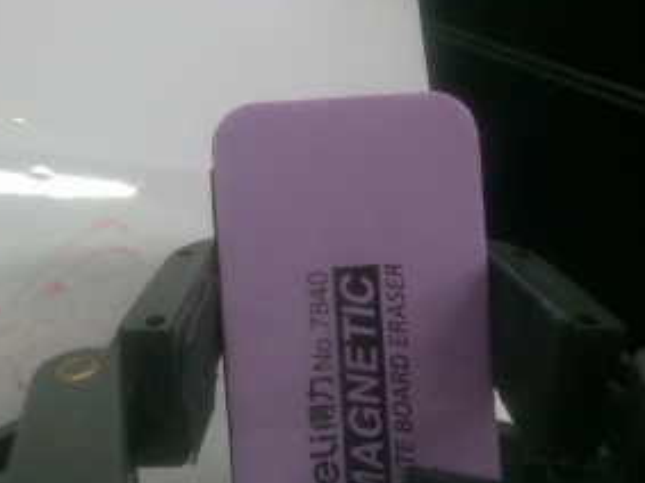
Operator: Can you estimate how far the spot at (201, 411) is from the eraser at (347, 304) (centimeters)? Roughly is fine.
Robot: 3 cm
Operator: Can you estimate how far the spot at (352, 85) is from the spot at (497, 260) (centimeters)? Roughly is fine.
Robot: 21 cm
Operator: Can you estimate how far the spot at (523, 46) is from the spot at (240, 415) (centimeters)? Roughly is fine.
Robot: 113 cm
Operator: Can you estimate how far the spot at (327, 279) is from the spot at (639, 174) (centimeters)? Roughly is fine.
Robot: 104 cm
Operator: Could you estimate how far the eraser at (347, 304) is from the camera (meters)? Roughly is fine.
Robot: 0.08 m
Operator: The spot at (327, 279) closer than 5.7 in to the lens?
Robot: Yes
